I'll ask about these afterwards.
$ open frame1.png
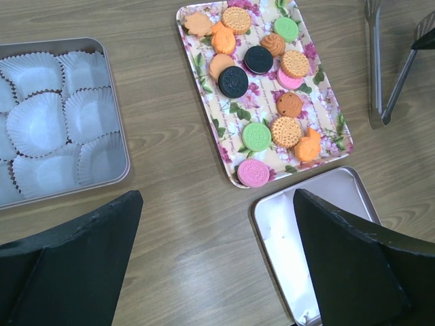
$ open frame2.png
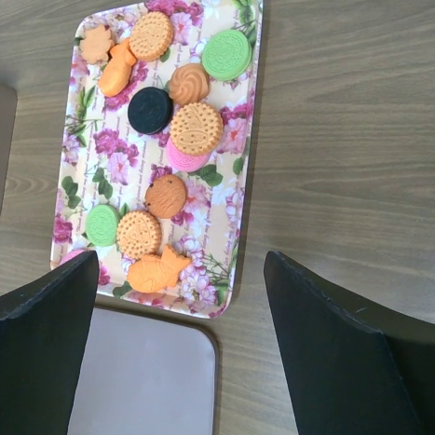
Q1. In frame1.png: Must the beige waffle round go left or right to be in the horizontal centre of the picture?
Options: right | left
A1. left

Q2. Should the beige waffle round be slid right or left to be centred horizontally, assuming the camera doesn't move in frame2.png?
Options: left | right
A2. right

